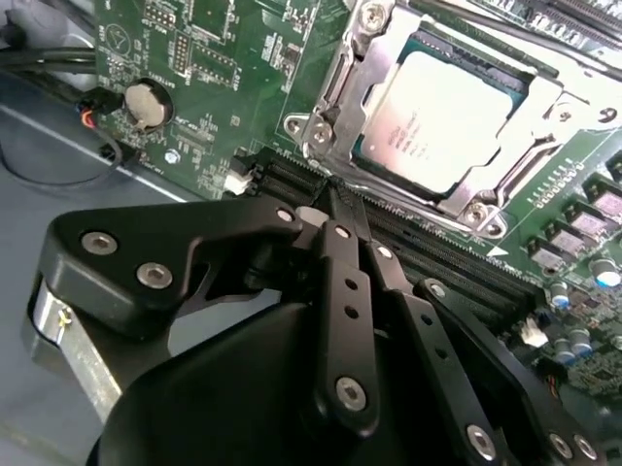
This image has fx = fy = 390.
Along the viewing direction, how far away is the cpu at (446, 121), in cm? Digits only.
13.4
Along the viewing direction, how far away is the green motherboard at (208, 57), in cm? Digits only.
15.7
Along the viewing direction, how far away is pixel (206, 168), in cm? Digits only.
19.3
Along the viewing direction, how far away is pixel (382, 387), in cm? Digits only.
7.9
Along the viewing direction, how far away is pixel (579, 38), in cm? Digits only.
11.3
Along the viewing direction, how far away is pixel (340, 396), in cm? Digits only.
6.3
